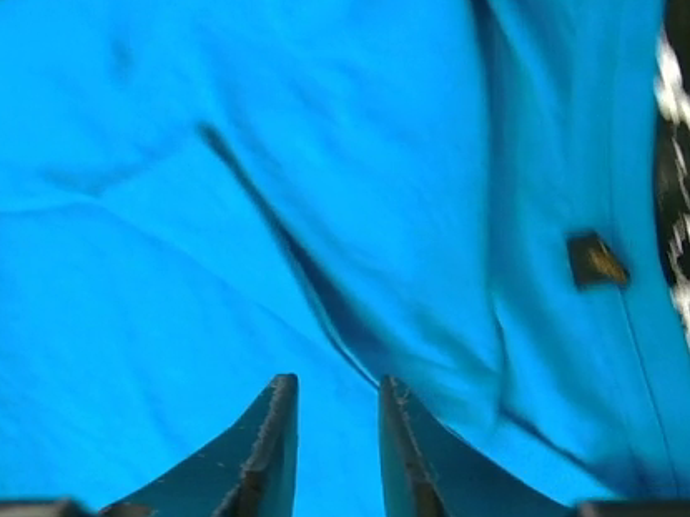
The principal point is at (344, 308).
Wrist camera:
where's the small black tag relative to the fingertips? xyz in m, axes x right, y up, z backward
0.074, 0.032, -0.038
